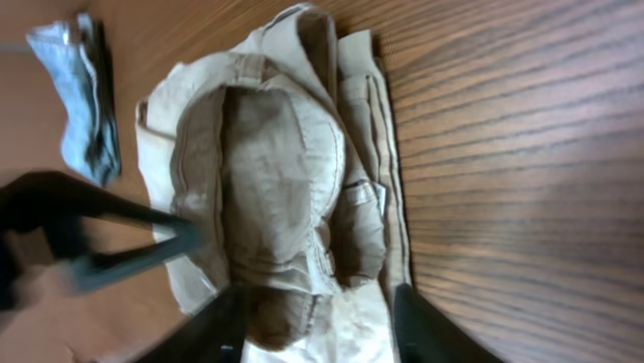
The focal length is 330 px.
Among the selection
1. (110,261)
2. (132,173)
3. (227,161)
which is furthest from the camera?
(132,173)

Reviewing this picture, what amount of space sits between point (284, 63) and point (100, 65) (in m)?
0.486

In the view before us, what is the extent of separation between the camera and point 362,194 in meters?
0.218

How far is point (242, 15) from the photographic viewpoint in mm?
303

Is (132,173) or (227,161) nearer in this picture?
(227,161)

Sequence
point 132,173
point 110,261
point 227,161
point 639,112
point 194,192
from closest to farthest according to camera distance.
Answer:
point 639,112, point 110,261, point 194,192, point 227,161, point 132,173

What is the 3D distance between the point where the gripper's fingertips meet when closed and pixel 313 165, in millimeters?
125

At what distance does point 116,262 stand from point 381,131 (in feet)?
0.573

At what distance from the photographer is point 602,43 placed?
0.144m

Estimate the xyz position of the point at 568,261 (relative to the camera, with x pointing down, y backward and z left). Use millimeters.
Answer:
(41, -162, -125)

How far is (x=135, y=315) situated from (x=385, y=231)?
0.608 metres

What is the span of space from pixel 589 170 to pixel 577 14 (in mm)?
72

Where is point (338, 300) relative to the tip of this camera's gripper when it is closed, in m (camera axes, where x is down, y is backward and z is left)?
(0.060, -0.162, -0.016)

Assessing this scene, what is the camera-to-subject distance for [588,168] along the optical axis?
15.2 cm

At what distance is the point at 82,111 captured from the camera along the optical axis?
1.752ft

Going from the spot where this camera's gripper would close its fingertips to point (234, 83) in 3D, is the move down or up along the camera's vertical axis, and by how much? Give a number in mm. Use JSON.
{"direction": "up", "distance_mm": 87}

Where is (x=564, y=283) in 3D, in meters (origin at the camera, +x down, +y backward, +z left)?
(0.053, -0.164, -0.124)

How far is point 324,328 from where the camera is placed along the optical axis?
0.870ft

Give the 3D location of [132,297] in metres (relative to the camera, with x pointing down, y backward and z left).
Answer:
(0.226, -0.622, 0.359)

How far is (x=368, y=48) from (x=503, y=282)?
0.536 feet

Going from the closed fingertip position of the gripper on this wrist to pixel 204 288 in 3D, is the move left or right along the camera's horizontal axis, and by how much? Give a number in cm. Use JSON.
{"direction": "left", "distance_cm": 7.6}

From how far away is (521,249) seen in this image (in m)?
0.175

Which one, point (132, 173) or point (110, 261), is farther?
point (132, 173)

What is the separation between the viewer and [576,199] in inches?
6.16

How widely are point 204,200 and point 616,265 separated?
0.767 feet

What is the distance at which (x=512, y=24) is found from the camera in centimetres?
16.5

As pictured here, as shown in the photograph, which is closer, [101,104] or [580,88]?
[580,88]
